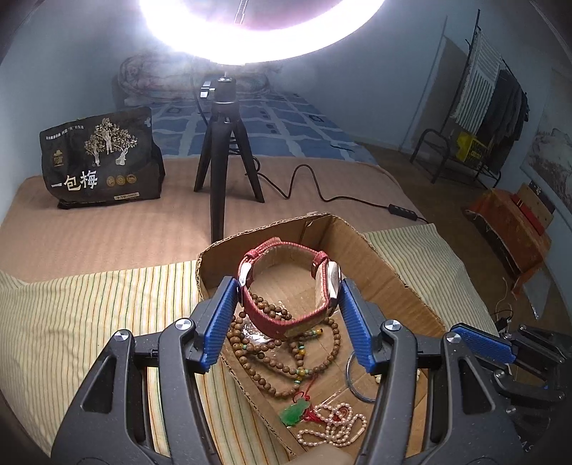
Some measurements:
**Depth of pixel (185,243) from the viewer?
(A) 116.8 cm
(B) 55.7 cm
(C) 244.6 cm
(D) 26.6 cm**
D

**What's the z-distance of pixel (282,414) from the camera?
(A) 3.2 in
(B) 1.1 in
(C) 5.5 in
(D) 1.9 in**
C

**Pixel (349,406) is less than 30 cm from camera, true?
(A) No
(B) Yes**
B

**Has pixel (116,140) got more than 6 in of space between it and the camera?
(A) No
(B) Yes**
B

